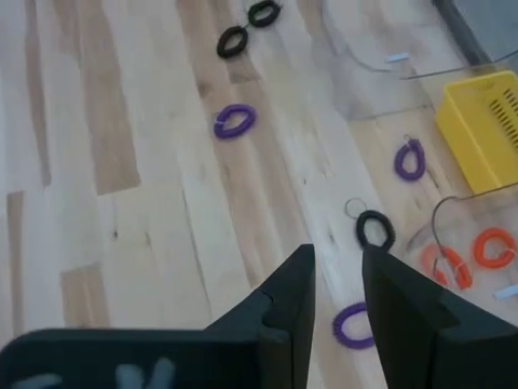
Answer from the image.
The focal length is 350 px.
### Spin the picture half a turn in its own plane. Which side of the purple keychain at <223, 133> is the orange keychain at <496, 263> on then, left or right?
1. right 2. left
2

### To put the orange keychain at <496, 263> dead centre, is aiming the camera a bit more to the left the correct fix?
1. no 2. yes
1

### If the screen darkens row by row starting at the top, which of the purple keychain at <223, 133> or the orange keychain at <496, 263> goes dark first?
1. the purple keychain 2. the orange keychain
1

